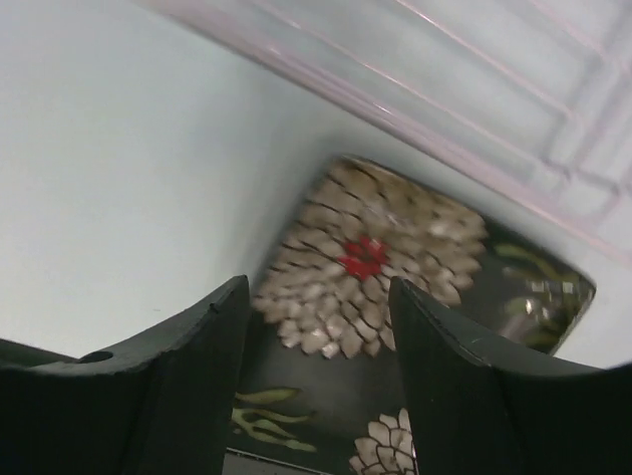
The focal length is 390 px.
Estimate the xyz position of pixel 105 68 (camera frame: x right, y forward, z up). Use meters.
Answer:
(-0.101, 0.188, 0.081)

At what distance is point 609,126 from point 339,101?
16.1 cm

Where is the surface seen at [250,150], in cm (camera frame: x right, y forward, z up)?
(-3.5, 20.7, 4.6)

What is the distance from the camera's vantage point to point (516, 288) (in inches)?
9.22

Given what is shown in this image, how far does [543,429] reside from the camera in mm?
51

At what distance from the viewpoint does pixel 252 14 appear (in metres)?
0.186

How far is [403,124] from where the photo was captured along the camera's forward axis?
0.211 metres

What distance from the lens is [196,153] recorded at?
0.205 metres

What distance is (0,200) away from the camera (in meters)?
0.203

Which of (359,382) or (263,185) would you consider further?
(359,382)

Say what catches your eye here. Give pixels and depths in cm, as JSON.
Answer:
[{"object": "plate", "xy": [397, 249], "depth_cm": 22.0}]

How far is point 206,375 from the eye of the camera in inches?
3.75

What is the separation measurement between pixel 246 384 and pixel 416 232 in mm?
135

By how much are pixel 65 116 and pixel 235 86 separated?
8.5cm

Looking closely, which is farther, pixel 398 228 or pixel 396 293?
pixel 398 228

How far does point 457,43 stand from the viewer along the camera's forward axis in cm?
20.0

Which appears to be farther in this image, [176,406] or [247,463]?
[247,463]

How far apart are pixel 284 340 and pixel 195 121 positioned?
133mm
